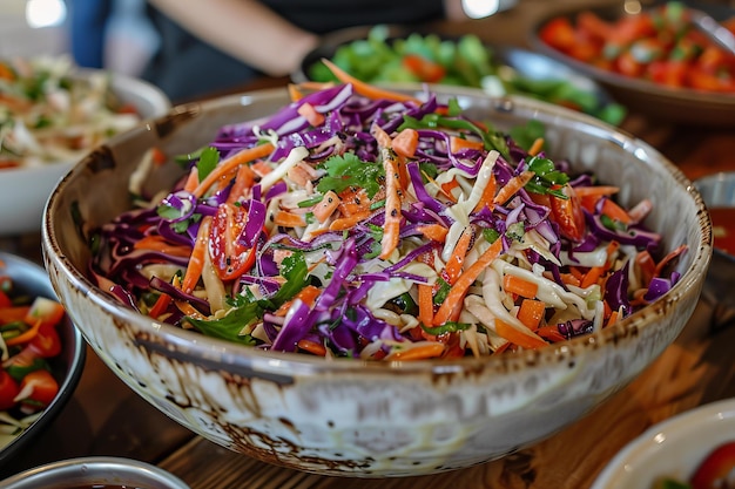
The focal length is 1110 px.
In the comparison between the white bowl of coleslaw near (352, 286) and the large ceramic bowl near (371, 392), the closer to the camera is the large ceramic bowl.
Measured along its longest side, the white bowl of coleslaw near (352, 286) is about 0.30 m.
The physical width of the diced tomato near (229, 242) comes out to 0.02 m.
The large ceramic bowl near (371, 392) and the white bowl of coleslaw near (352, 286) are 0.09 m apart.
